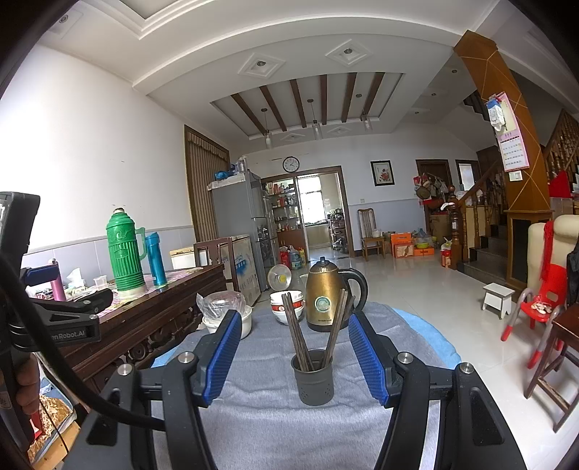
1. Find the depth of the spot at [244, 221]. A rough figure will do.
about 319 centimetres
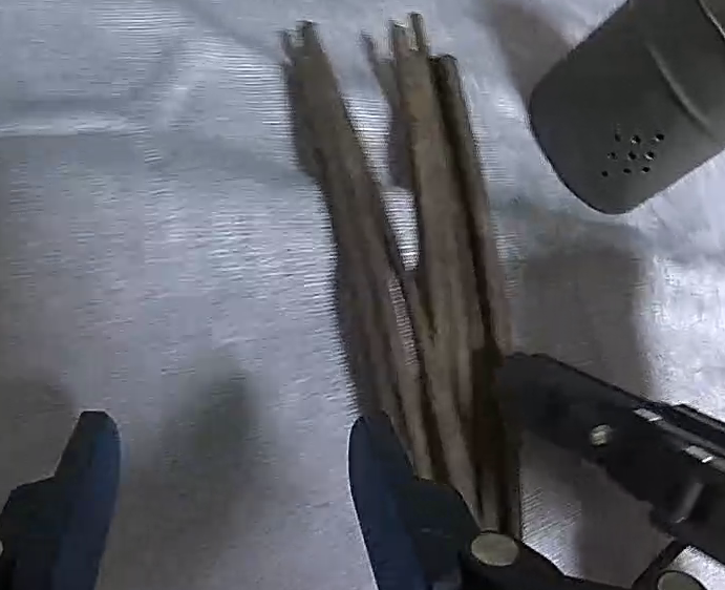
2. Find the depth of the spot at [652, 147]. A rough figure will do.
about 24 centimetres
